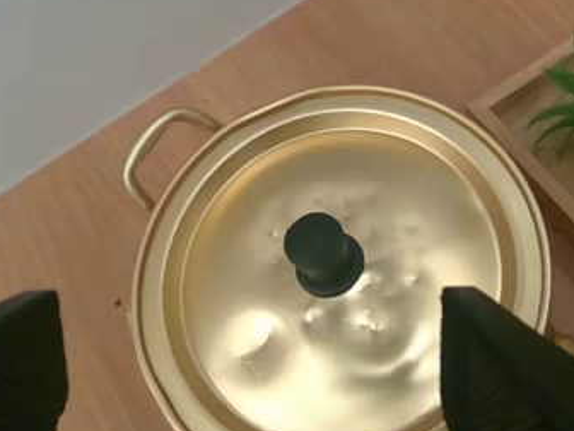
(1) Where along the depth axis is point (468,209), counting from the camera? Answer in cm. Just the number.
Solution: 26.5
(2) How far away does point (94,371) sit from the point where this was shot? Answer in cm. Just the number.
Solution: 36.2
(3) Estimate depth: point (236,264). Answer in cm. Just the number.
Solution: 28.2
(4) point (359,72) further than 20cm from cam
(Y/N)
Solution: Y
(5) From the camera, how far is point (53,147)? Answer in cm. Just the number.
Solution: 42.3
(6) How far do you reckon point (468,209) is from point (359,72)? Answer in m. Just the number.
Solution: 0.156
